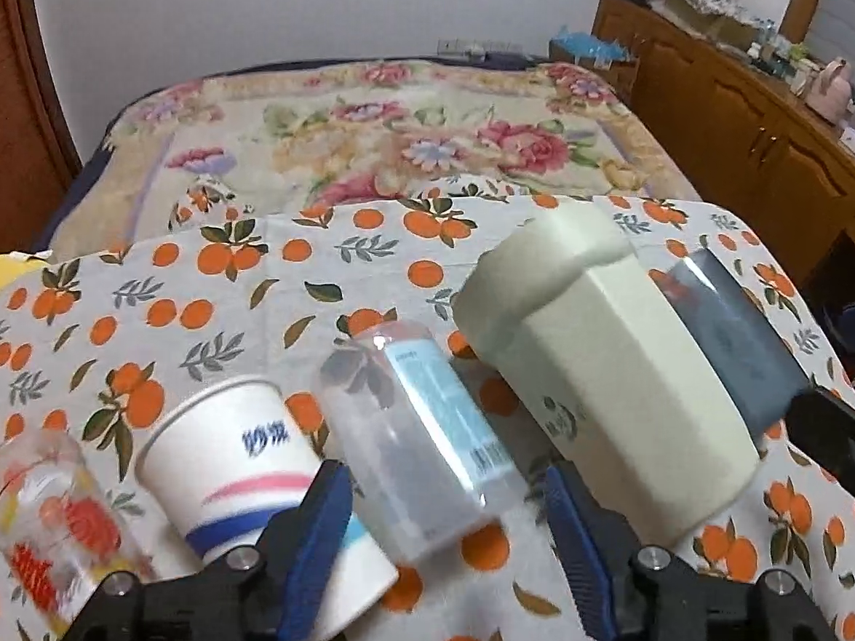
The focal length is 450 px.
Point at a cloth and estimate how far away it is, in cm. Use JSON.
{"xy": [278, 140], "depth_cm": 78.0}
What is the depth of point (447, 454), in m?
0.14
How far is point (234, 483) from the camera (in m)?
0.12
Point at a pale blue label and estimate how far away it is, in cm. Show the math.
Location: (460, 429)
Opposite edges: (402, 342), (491, 478)
Size in pixels = √((491 - 402)² + (478 - 342)²) = 163 px
Actual size ≈ 5.9 cm
Distance from the camera = focal length × actual size / size in pixels = 450 × 5.9 / 163 = 16.3 cm
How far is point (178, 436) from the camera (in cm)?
12.2
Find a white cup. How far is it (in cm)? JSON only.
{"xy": [225, 458], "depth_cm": 12.4}
